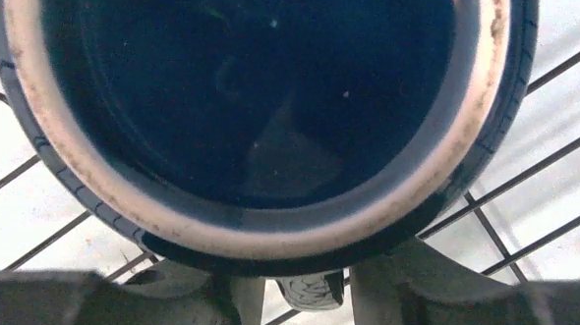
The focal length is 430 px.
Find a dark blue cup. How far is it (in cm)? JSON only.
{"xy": [257, 80], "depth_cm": 8.2}
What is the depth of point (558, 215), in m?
0.17
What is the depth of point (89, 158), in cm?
7.3
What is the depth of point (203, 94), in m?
0.08
